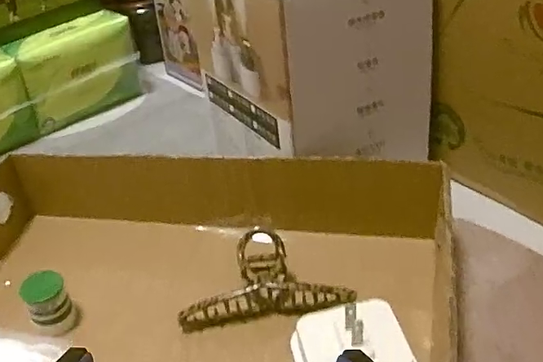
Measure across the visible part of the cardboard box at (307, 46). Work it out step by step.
Physical span ≈ 17.6 cm
Edges: (198, 41), (432, 52)
Span in the image = √((432 - 198)² + (52 - 41)²) = 234 px
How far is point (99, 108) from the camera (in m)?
0.652
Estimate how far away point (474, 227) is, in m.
0.419
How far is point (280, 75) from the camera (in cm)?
37.7
